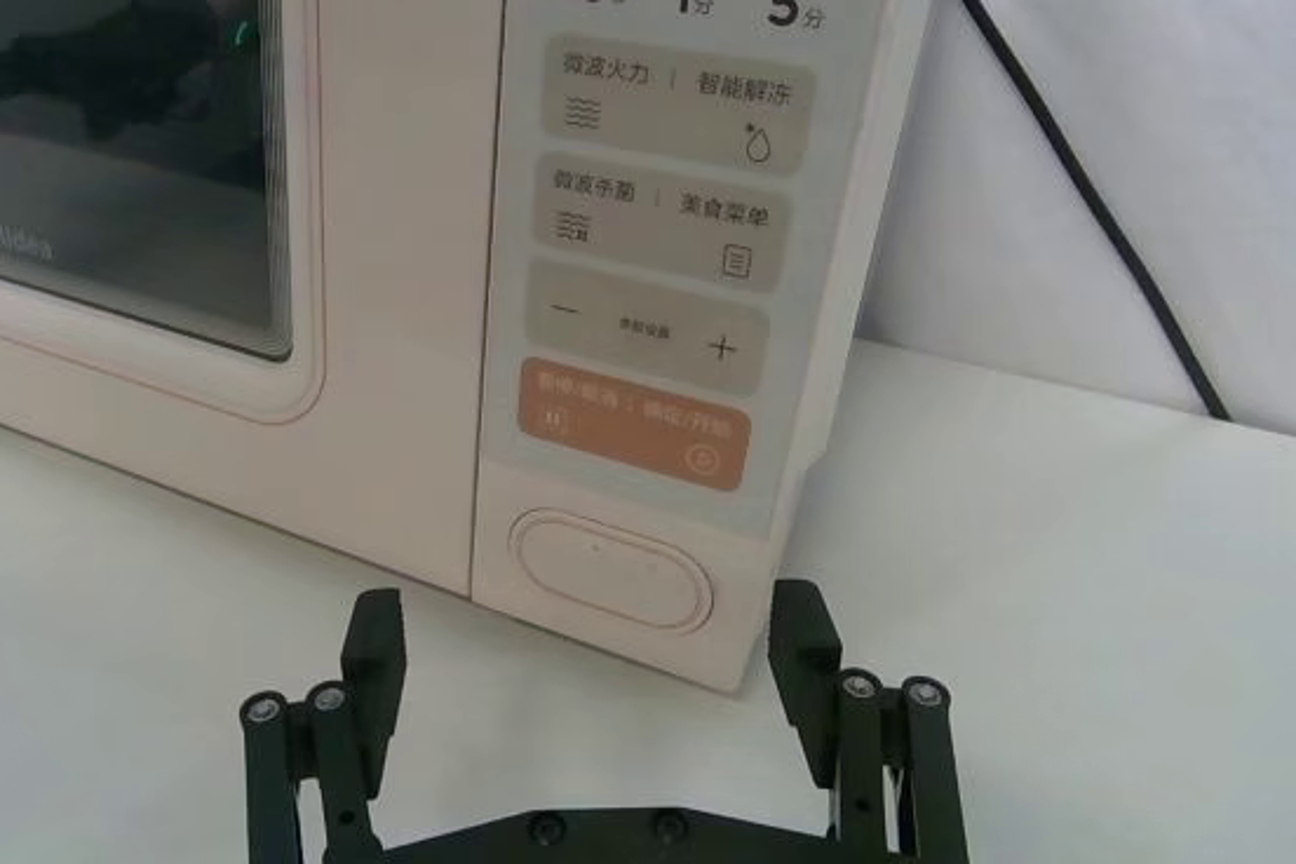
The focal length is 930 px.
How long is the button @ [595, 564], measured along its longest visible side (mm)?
58 mm.
